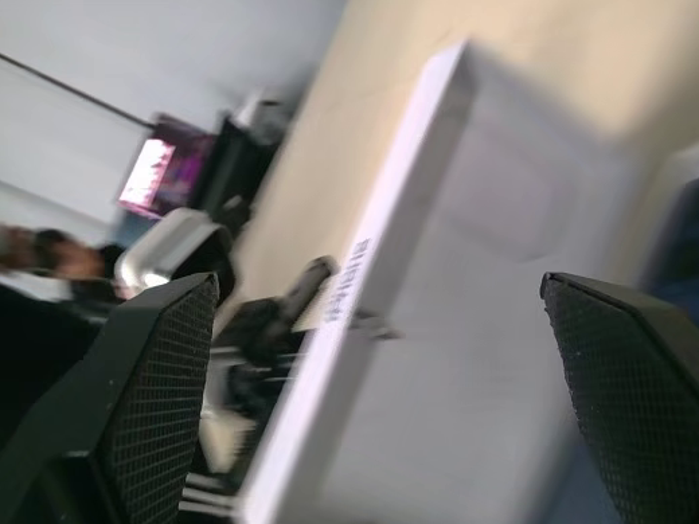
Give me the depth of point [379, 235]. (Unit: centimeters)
Around 15.1 centimeters.
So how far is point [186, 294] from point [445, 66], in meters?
Around 0.111 meters.
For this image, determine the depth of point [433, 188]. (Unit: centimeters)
Around 15.7 centimeters.
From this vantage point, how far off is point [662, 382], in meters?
Around 0.068 meters.
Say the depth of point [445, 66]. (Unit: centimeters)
Around 15.8 centimeters.
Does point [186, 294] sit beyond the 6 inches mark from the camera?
No.
